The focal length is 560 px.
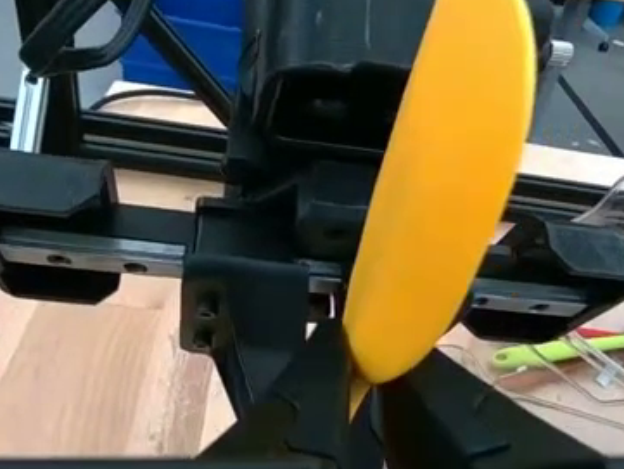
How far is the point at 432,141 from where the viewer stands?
0.073m

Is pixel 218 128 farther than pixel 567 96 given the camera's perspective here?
No

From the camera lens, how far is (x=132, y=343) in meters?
0.414

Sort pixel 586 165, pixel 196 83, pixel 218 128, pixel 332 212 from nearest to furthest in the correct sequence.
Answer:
pixel 332 212 → pixel 196 83 → pixel 218 128 → pixel 586 165

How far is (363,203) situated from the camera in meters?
0.148

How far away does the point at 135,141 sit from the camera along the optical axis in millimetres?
595

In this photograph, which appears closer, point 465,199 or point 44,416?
point 465,199

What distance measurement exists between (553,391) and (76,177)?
0.420 m

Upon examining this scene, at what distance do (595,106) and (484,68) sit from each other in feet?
11.866

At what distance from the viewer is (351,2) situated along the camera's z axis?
0.123 metres

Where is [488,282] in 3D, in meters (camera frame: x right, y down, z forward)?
(0.050, 0.014, 0.159)

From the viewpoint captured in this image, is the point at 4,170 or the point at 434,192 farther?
the point at 4,170

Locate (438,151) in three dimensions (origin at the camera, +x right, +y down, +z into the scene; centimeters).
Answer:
(1.6, -1.1, 7.2)

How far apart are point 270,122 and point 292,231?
31 millimetres

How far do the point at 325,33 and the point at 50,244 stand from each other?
0.086m

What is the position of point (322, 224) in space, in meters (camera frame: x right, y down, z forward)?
(0.003, -0.003, 0.145)

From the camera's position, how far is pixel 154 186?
564mm

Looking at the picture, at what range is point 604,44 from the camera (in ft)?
13.332

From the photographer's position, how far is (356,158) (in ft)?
0.495

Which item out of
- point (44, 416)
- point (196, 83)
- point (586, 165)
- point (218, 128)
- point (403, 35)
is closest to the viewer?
point (403, 35)

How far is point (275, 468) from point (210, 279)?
4.15 inches

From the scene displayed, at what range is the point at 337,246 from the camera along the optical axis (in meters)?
0.151

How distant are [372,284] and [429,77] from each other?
3.1 centimetres
